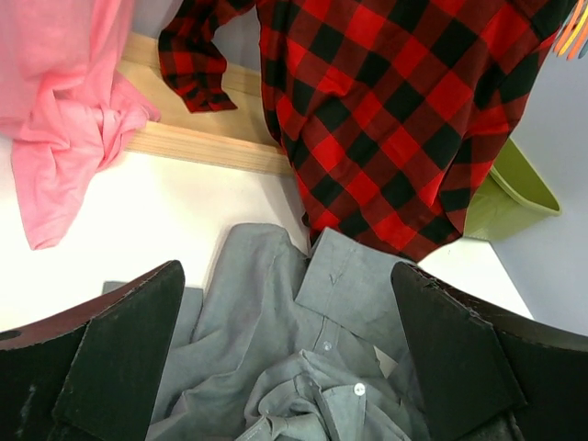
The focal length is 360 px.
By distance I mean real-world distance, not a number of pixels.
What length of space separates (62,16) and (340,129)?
0.35m

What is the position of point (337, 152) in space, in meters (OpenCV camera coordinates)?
(0.060, -0.102, 0.511)

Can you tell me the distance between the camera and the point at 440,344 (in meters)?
0.10

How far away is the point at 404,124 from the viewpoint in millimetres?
445

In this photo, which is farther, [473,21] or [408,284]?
[473,21]

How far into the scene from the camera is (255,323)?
434 millimetres

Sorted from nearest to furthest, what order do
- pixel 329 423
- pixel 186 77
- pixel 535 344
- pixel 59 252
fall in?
pixel 535 344 → pixel 329 423 → pixel 59 252 → pixel 186 77

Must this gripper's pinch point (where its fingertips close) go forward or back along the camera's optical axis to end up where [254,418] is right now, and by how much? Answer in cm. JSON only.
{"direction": "forward", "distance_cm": 20.2}

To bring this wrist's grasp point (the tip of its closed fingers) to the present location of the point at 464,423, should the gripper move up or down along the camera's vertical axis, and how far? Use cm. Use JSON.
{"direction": "down", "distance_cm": 3.2}

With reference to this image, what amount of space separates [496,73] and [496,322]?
394 mm

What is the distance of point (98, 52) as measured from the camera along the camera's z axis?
495 mm

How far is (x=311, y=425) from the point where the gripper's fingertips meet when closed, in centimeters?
25.8

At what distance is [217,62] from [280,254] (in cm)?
41.3

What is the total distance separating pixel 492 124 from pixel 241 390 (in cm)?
41.3

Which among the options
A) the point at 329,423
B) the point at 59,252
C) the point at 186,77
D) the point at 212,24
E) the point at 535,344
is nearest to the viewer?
the point at 535,344

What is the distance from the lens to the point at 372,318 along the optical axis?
521 millimetres

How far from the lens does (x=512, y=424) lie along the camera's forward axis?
7.3cm

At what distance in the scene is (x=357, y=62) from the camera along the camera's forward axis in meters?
0.47

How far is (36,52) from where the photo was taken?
1.216 ft

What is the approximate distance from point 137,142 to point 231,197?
0.16 m

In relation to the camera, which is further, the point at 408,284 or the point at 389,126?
the point at 389,126

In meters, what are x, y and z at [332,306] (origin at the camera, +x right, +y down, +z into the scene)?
(0.051, 0.115, 0.499)

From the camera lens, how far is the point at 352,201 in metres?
0.51

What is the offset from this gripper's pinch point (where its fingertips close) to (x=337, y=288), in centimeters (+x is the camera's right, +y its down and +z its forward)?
(6.1, 7.1, 35.4)

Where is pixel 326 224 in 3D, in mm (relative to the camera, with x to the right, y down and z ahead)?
(47, 1, 535)

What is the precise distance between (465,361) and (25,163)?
516mm

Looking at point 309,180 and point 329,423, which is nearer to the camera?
point 329,423
